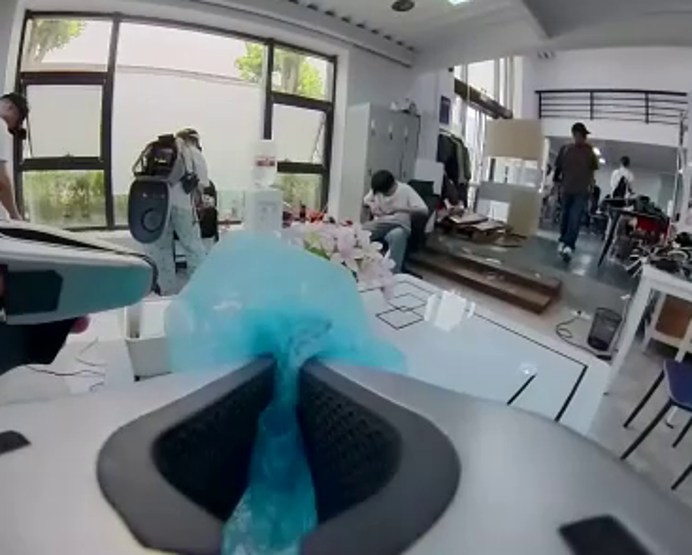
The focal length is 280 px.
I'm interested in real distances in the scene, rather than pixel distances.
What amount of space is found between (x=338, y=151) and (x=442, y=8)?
2042 mm

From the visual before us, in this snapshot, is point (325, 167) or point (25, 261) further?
point (325, 167)

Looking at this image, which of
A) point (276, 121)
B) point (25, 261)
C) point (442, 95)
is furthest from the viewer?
point (442, 95)

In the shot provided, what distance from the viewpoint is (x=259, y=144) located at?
2366 mm

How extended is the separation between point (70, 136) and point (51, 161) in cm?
30.9

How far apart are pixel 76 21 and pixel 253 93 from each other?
2047 millimetres

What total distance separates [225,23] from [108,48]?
1229mm

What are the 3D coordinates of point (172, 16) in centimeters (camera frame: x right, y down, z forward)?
(-159.4, -249.3, 169.1)

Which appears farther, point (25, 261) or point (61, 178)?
point (61, 178)

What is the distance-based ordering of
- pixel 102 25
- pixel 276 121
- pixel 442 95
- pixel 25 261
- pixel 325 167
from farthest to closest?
pixel 442 95
pixel 325 167
pixel 276 121
pixel 102 25
pixel 25 261

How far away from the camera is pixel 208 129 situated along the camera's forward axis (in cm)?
249.6

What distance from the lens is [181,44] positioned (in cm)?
195.6

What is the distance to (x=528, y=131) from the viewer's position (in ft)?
12.775

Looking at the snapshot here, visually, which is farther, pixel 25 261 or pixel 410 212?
pixel 410 212

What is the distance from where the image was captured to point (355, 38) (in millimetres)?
2707

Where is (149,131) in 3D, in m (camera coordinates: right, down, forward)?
(-1.906, -1.398, 2.128)

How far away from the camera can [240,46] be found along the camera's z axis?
2.318 meters

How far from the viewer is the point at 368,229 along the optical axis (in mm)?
2766

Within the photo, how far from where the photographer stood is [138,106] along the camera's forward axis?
196.4 centimetres

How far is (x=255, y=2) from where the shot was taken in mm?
1887

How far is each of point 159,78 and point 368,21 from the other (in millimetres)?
2494

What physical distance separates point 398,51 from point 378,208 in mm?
2441

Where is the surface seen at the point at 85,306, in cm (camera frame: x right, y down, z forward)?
(-11.7, 1.9, 10.0)
